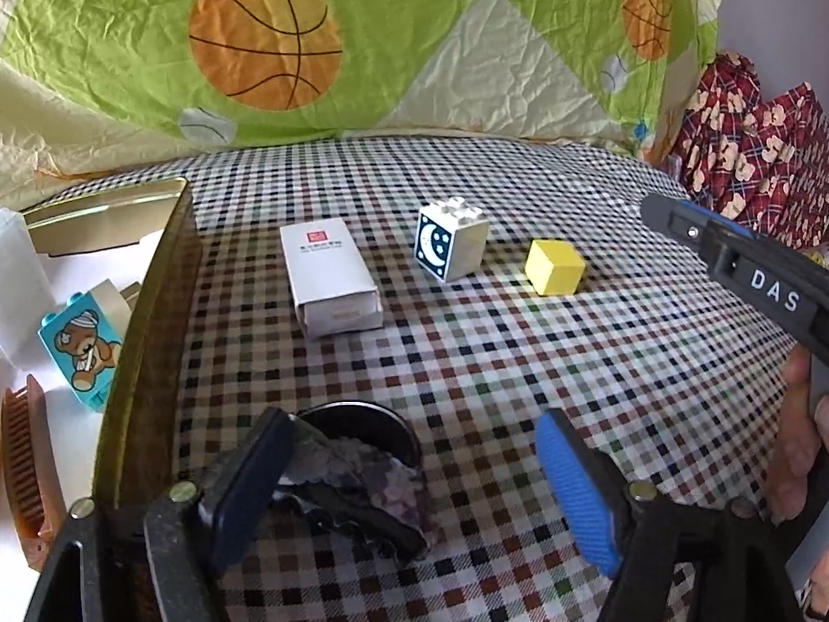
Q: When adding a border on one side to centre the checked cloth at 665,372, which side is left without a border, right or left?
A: left
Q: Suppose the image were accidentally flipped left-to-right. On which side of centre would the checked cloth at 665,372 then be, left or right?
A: left
